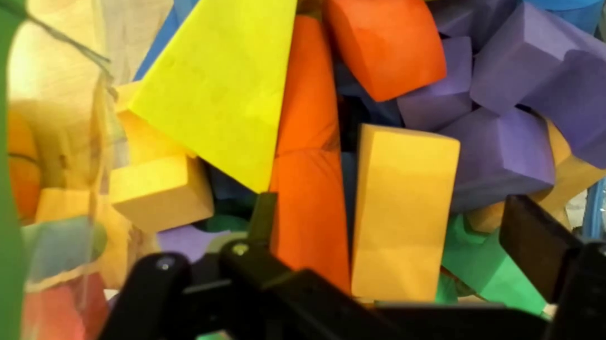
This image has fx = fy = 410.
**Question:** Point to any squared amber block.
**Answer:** <408, 214>

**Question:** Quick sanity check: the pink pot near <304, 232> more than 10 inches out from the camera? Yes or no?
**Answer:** I can't answer that: there isn't a pink pot in the photo.

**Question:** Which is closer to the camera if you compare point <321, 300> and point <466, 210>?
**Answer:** Measured from the camera, the closer of point <321, 300> and point <466, 210> is point <321, 300>.

